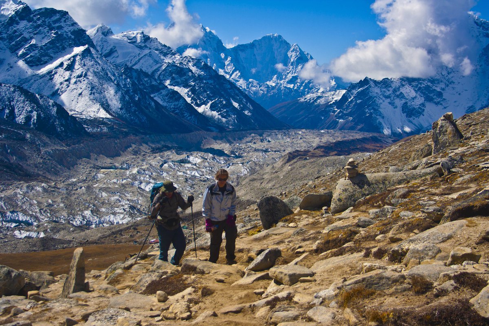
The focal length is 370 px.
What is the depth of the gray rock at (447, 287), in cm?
557.6
